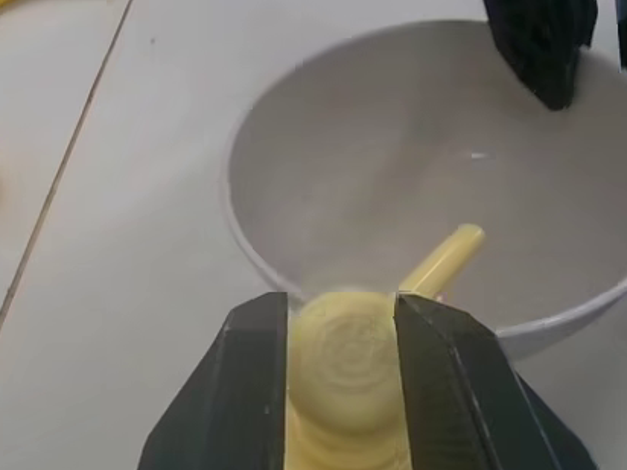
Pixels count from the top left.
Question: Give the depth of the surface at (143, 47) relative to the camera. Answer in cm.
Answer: Depth: 40.5 centimetres.

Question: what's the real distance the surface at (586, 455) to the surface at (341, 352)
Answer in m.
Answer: Straight line: 0.045 metres.

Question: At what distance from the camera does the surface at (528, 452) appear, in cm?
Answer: Looks like 6.1 centimetres.

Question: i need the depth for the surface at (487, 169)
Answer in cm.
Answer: 22.0 centimetres, roughly.

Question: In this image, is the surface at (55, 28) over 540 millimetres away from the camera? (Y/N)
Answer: N

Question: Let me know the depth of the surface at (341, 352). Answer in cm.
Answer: Depth: 9.9 centimetres.

